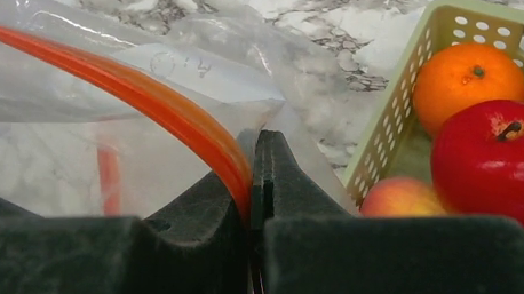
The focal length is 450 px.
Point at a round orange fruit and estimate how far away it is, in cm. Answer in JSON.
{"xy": [470, 85], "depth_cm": 29.1}
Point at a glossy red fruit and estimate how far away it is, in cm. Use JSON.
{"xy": [507, 163], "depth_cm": 22.9}
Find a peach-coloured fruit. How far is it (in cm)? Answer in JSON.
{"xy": [402, 199], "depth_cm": 27.3}
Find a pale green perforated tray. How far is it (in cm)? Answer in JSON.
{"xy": [427, 52], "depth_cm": 33.8}
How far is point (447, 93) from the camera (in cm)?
29.6
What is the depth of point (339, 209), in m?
0.08
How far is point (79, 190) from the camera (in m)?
0.41
